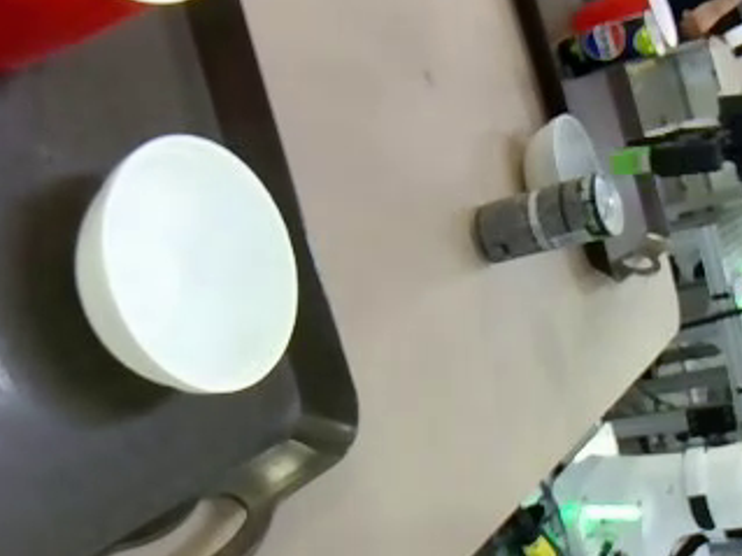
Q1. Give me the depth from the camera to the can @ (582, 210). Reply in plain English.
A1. The depth is 62.7cm.

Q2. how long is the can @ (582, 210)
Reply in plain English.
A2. It's 12.2cm long.

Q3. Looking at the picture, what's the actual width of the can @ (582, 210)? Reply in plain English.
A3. Best guess: 4.8cm.

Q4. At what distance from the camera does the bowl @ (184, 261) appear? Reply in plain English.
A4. Approximately 33.3cm.

